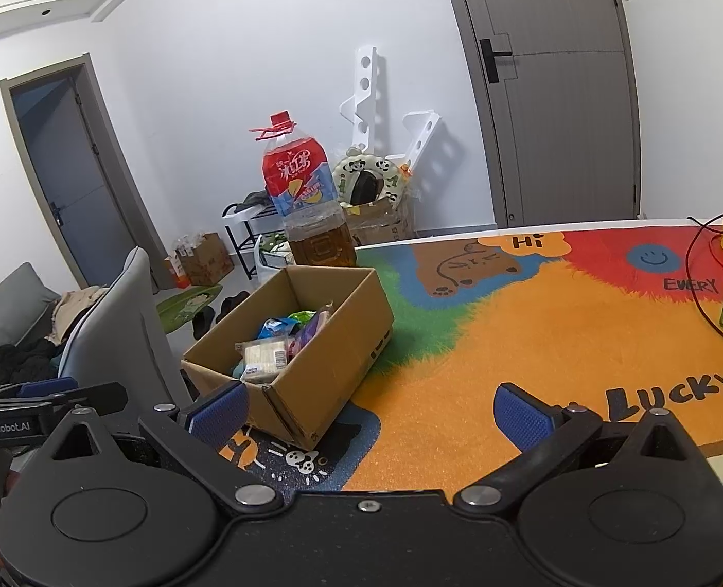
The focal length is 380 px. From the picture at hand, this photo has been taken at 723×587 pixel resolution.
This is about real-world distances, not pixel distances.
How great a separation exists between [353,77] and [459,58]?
563 mm

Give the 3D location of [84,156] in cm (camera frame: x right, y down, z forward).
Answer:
(-212.2, -104.6, 224.5)

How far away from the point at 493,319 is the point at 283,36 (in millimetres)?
2018

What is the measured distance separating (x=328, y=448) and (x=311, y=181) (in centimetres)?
39.9

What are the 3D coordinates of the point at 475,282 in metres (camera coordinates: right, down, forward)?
(0.166, -0.016, 0.546)

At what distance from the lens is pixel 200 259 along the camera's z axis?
253.6cm

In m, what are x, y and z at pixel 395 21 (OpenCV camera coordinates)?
(0.165, -1.359, 1.569)

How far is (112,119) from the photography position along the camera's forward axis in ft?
7.196

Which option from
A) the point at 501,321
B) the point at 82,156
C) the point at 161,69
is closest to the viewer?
the point at 501,321

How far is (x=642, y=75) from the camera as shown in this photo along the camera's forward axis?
122.8 centimetres

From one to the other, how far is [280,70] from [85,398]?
216.2 centimetres

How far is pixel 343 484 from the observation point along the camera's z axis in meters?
0.329

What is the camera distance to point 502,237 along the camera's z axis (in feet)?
2.084

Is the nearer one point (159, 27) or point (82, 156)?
point (159, 27)

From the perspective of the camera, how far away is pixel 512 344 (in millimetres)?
420

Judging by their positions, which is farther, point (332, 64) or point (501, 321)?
point (332, 64)

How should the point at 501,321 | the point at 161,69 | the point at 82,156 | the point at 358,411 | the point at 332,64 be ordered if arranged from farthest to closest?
the point at 82,156 > the point at 161,69 > the point at 332,64 > the point at 501,321 > the point at 358,411

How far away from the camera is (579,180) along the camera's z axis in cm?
175.8

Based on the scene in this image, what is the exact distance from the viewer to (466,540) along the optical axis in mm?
47

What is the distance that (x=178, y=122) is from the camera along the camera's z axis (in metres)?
2.217

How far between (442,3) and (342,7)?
510mm

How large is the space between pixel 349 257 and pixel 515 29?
1616 mm
